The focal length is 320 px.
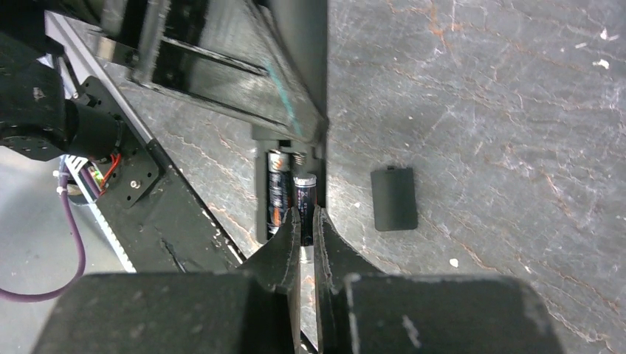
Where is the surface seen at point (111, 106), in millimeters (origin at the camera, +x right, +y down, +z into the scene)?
(-266, -94, 420)

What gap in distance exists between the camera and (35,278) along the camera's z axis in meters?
0.430

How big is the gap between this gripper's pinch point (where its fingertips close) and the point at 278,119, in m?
0.046

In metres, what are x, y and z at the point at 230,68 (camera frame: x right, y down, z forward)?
(-0.038, -0.051, 0.150)

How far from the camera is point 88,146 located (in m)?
0.366

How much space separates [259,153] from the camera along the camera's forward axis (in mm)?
163

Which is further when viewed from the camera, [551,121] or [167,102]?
[167,102]

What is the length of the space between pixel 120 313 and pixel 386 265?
0.283m

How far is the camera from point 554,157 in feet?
0.858

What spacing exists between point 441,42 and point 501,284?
0.322 meters

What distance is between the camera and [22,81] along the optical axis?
0.291 meters

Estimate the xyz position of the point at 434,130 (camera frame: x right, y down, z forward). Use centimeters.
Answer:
(11.4, -4.4, 29.4)

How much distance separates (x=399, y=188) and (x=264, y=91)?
18.5 centimetres

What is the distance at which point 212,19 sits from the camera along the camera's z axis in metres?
0.148

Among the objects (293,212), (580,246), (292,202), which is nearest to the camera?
(293,212)

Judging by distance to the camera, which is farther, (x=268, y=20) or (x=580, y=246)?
(x=580, y=246)

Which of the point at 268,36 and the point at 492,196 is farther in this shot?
the point at 492,196

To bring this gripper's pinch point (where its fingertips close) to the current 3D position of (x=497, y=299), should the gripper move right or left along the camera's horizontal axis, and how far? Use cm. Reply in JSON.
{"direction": "right", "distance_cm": 2.0}

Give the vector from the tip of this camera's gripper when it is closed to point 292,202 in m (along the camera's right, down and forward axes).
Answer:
(-0.008, -0.005, 0.012)

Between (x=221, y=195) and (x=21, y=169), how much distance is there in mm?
352

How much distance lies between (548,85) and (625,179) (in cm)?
9.3

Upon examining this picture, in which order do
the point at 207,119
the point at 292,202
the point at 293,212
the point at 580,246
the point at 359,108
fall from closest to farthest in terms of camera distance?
the point at 293,212, the point at 292,202, the point at 580,246, the point at 359,108, the point at 207,119

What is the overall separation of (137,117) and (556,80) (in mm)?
458

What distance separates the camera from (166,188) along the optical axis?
0.380m

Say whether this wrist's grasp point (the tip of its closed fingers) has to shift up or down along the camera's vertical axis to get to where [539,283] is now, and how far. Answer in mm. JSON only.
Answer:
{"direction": "down", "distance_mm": 68}

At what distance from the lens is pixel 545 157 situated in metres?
0.263

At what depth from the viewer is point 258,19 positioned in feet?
0.462
